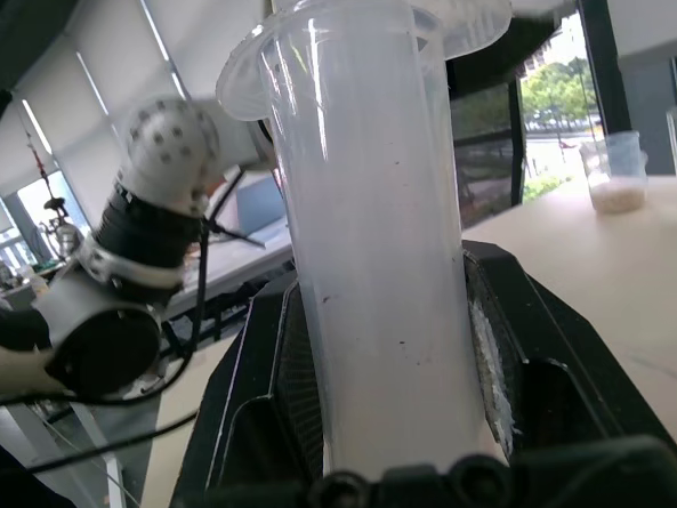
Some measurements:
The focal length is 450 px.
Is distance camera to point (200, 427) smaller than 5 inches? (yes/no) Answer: Yes
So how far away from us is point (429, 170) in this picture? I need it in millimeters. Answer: 78 millimeters
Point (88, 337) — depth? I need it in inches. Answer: 10.2 inches
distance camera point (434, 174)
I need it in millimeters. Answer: 79 millimeters
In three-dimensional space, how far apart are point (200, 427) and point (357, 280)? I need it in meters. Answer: 0.034 meters
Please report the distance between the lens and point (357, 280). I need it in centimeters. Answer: 7.8 centimeters
